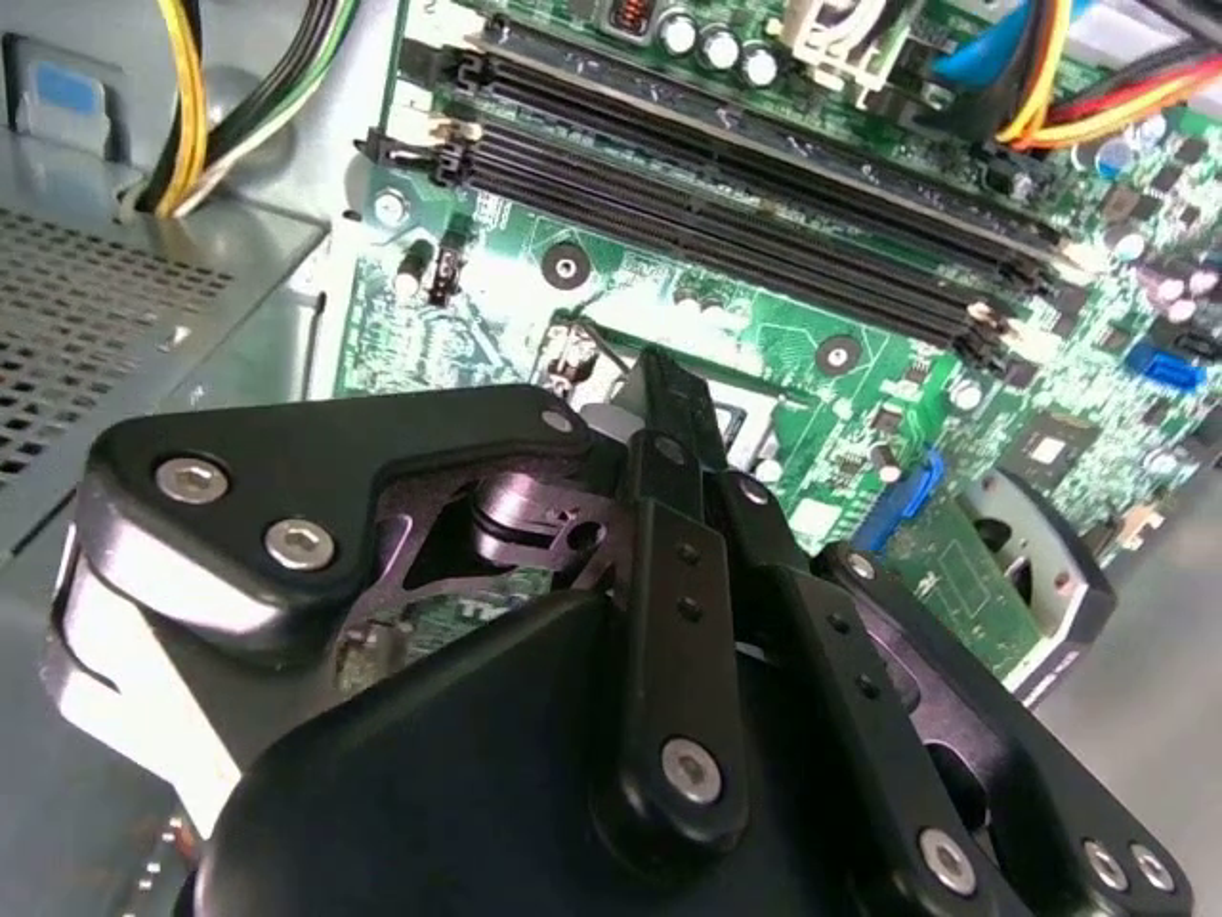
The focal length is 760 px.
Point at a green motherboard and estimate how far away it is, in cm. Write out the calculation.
Location: (482, 287)
Endpoints: (357, 257), (1206, 415)
Size in pixels = √((1206 - 357)² + (415 - 257)²) = 864 px
Real size ≈ 23.4 cm
Depth = focal length · real size / size in pixels = 760 · 23.4 / 864 = 20.6 cm
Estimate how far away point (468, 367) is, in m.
0.202
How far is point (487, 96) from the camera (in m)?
0.161
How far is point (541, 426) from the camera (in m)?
0.113
